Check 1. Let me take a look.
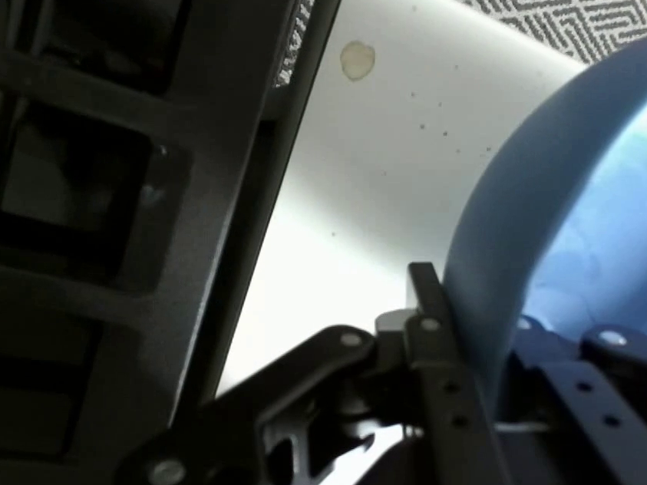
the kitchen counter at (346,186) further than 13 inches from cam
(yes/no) No
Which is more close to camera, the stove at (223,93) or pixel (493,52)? The stove at (223,93)
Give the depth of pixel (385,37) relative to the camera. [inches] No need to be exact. Around 8 inches
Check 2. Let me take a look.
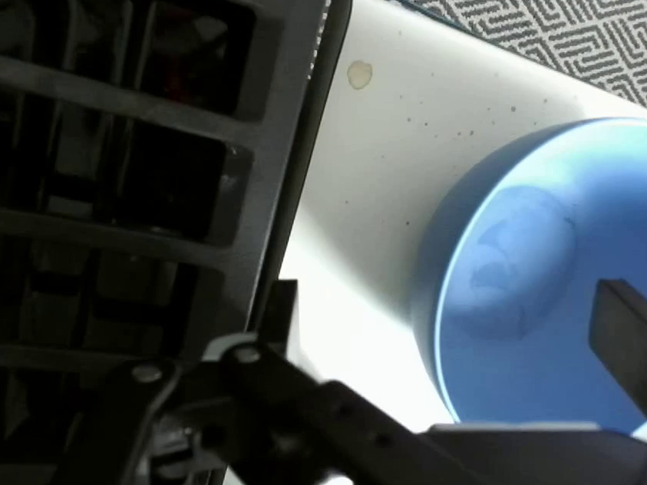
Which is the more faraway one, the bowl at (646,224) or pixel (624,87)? Pixel (624,87)
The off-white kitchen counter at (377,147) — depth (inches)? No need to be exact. Around 11 inches
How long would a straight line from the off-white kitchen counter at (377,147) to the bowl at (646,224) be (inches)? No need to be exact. Around 6 inches
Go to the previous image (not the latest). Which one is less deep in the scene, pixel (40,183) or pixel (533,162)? Pixel (533,162)
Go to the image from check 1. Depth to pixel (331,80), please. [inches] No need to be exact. Around 8 inches
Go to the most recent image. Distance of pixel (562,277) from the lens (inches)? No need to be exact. Around 13 inches
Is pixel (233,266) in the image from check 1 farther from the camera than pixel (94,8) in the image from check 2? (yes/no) No
